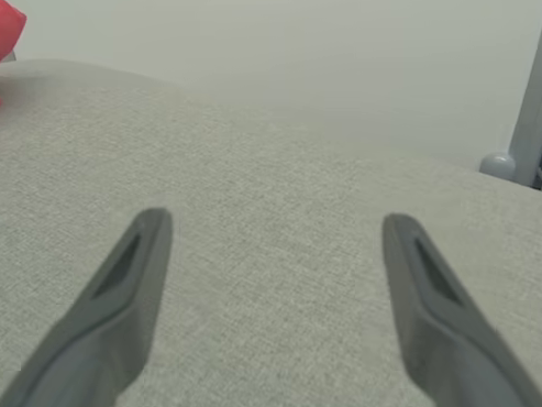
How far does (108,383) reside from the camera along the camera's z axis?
77 mm

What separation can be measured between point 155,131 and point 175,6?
46.4cm

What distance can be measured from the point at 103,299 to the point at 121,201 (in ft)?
0.778

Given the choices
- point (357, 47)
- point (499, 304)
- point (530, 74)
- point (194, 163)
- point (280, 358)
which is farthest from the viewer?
point (357, 47)

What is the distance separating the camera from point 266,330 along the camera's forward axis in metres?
0.229

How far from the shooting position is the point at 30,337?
8.93 inches

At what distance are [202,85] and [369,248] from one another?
0.606 meters

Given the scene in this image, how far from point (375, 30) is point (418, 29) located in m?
0.052

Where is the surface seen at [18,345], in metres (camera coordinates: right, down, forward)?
(-0.105, 0.059, 0.223)

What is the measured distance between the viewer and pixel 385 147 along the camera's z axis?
390 millimetres

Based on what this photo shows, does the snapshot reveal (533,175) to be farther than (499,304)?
Yes

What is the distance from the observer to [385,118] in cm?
67.0

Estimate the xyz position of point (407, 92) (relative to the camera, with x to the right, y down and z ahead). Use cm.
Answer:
(16.2, -13.3, 63.8)

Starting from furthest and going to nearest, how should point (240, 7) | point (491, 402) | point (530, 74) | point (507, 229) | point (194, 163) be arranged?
point (240, 7) > point (530, 74) > point (194, 163) > point (507, 229) > point (491, 402)

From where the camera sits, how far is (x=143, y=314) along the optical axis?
87 mm

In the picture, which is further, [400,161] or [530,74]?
[530,74]

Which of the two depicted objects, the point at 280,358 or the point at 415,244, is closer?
the point at 415,244

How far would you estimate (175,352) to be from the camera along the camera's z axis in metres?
0.219

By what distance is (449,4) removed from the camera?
0.566 meters

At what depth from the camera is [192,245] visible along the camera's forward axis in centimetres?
27.6

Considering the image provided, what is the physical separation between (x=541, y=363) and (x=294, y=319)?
102mm

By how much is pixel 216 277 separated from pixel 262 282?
2.2 cm

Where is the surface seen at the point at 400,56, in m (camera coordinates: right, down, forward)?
(0.151, -0.172, 0.623)
